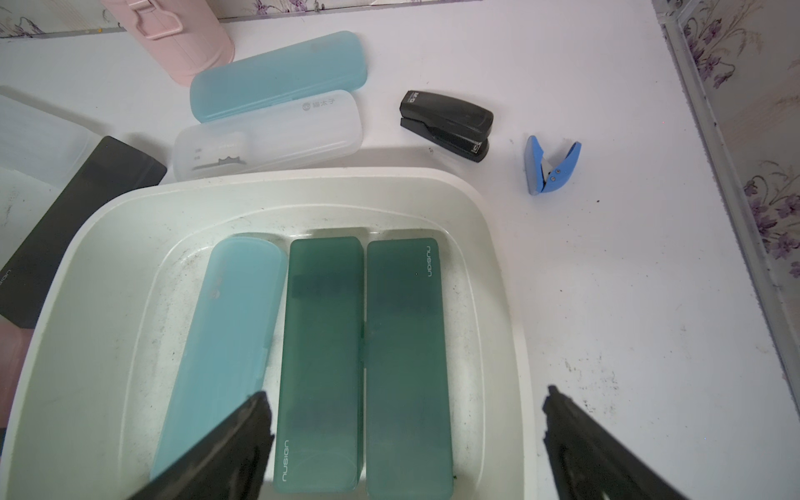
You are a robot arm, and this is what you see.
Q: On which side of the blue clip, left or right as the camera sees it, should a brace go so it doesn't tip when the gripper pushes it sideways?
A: Right
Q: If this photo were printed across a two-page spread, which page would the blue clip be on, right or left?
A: Right
